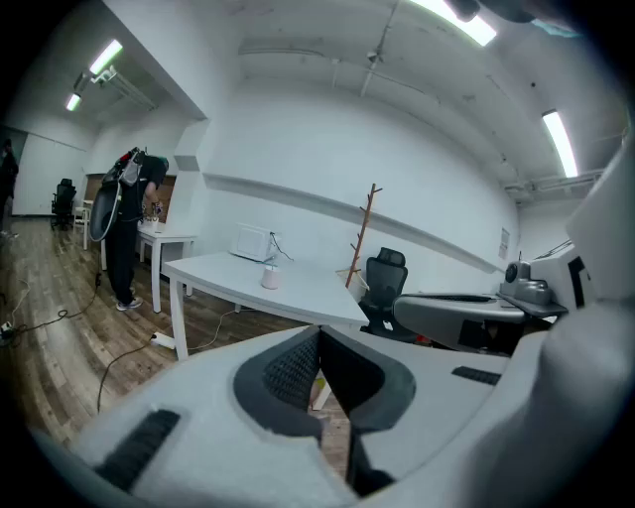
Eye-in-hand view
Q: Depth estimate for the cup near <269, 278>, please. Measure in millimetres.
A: about 664 millimetres
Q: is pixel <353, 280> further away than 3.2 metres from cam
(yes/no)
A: no
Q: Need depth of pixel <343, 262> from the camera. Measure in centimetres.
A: about 170.7 centimetres
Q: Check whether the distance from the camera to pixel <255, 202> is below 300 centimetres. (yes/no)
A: yes
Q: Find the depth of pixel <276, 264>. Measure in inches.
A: about 46.3 inches
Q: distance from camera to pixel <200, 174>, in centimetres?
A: about 138.4 centimetres
